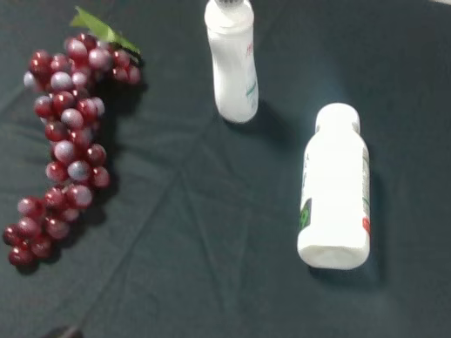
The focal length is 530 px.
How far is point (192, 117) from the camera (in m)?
0.533
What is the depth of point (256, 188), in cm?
48.4
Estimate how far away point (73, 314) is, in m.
0.418
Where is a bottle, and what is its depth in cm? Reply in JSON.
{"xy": [334, 224], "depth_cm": 41.2}
